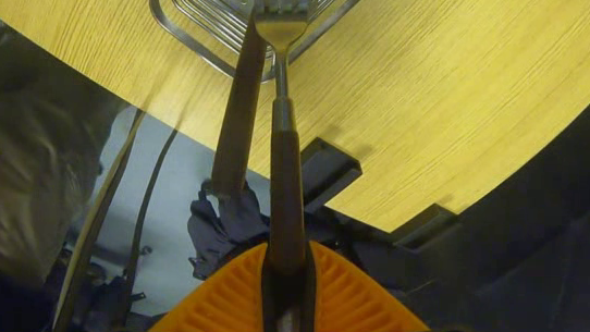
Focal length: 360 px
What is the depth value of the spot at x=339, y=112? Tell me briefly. 0.297 m.
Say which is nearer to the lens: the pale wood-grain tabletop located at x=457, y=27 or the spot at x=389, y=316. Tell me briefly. The spot at x=389, y=316 is closest.
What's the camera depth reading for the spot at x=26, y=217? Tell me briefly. Looks like 0.321 m.
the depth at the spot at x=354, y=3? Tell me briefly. The depth is 0.225 m.
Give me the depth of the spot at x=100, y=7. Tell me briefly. Maybe 0.224 m.
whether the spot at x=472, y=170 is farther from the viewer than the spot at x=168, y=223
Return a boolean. false
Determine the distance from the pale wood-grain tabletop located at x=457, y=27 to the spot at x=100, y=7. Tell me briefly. Best guess: 0.284 m.
